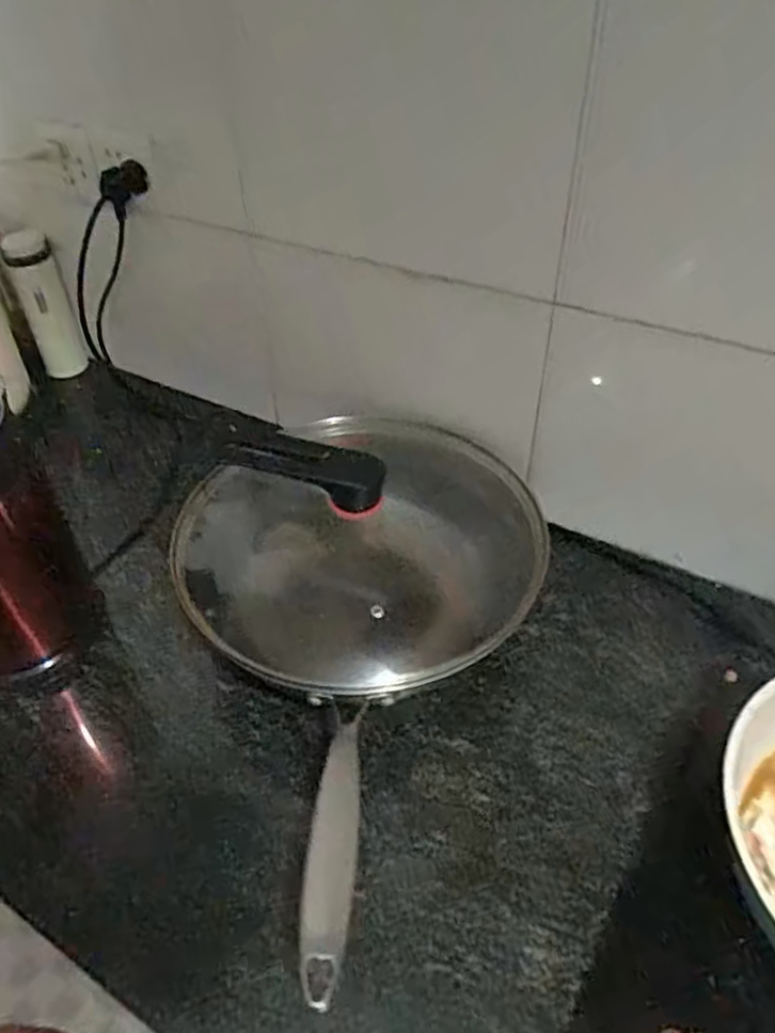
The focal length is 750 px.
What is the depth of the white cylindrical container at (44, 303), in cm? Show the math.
Endpoints: (17, 230), (71, 377)
True size ≈ 23.1 cm
Apparent size = √((71 - 17)² + (377 - 230)²) = 157 px
Distance = focal length × true size / apparent size = 750 × 23.1 / 157 = 110.4 cm
